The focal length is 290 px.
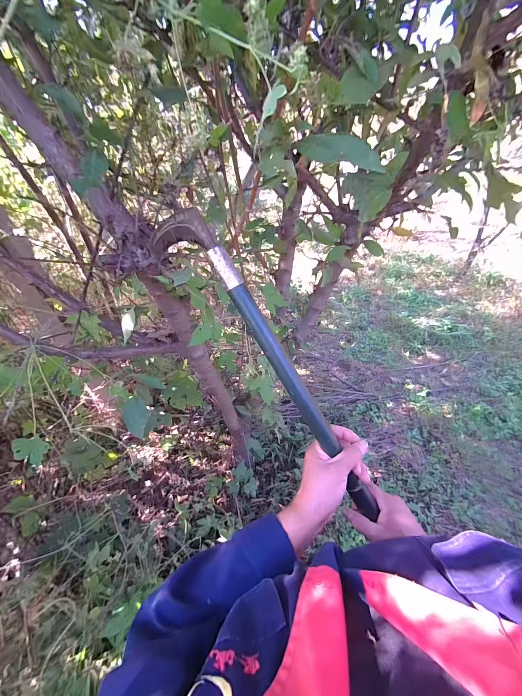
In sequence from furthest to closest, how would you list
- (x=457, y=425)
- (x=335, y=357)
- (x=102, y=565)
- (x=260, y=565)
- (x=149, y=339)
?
(x=335, y=357) > (x=457, y=425) > (x=102, y=565) > (x=149, y=339) > (x=260, y=565)

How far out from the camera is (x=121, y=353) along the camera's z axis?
71.1 centimetres

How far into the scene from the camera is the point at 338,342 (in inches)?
103.39

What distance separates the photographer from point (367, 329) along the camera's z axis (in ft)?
9.127

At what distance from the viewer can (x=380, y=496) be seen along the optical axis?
0.405 m

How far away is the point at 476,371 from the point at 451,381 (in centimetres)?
23.6

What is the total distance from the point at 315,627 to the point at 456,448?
1.892 meters

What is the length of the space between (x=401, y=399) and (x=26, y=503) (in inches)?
80.08

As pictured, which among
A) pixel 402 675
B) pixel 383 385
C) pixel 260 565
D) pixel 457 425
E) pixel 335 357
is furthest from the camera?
pixel 335 357

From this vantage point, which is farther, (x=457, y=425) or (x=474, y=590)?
(x=457, y=425)

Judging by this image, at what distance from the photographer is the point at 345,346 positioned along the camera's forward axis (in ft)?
8.426

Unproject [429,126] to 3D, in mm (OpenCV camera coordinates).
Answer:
(200, -262, 350)

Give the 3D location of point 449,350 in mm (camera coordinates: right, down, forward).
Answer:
(1600, 23, 2447)

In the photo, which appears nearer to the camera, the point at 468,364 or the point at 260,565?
the point at 260,565

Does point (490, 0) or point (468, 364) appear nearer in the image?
point (490, 0)

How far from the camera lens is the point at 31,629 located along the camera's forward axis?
0.754 metres

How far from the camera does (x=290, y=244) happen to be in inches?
45.30

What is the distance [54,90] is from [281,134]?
347 mm

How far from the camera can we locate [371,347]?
255.5 cm

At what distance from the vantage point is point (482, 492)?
4.754ft

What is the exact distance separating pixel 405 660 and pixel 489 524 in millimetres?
1631

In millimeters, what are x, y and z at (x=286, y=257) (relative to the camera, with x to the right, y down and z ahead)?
(102, -358, 1183)

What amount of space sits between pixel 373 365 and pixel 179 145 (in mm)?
2128
